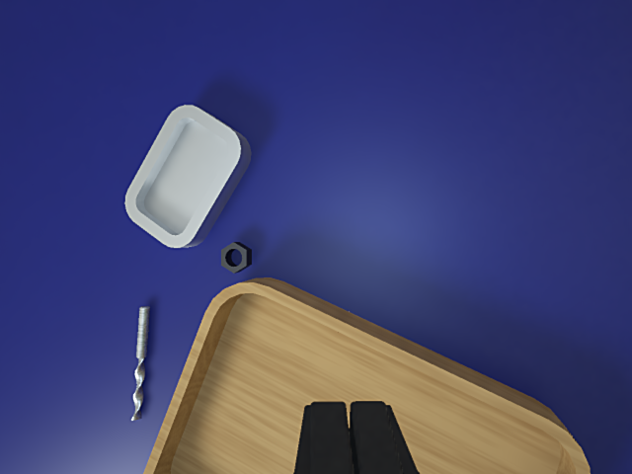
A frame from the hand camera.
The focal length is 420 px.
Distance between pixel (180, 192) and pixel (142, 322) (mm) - 86 mm
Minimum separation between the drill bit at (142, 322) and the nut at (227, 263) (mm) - 60 mm
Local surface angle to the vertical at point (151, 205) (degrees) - 89 degrees
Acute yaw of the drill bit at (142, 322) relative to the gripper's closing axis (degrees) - 85 degrees
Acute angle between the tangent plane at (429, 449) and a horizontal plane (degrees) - 0 degrees
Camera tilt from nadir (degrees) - 14 degrees
